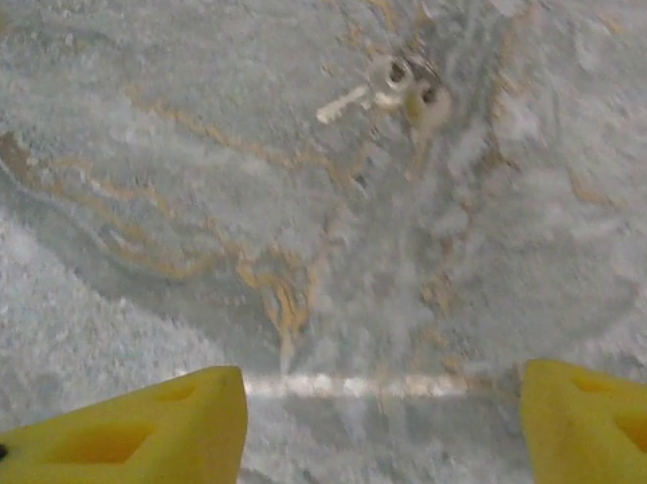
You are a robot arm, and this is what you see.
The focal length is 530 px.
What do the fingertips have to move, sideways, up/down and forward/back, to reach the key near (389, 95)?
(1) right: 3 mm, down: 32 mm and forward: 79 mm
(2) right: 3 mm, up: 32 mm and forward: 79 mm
(2) right: 3 mm, up: 32 mm and forward: 79 mm
